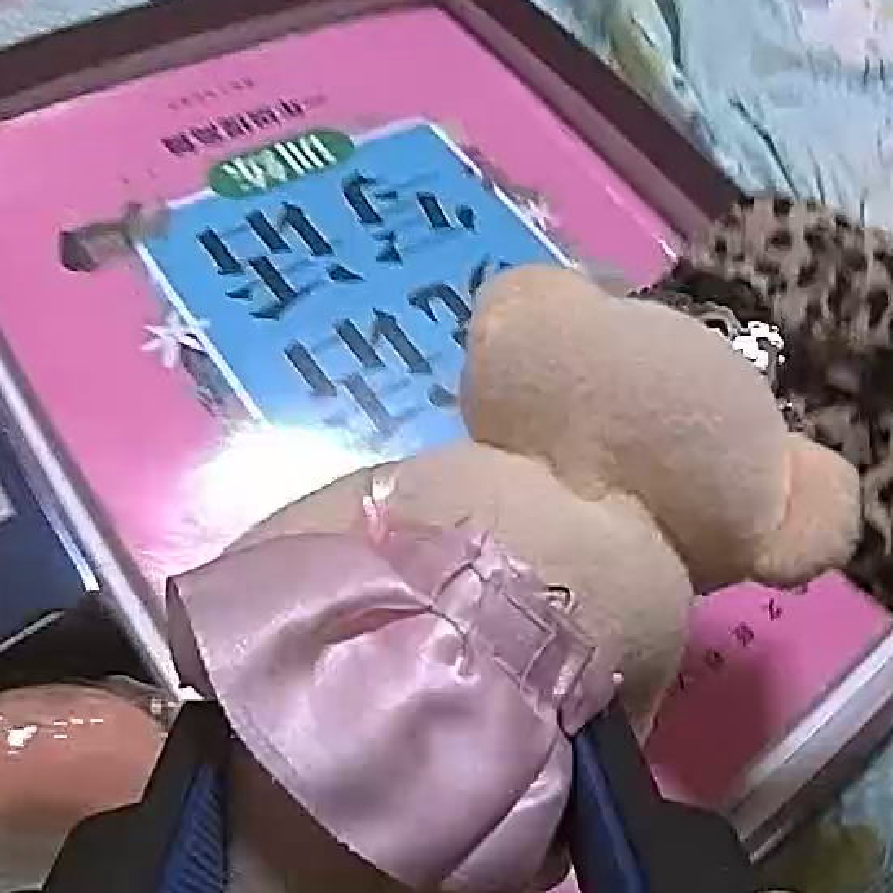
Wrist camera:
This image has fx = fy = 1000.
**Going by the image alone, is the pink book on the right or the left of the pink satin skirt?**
left

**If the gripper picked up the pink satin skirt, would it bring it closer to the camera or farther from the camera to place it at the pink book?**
farther

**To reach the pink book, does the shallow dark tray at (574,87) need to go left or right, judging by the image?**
left

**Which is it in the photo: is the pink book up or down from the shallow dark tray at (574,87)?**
down

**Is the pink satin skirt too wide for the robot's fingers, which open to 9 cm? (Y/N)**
N

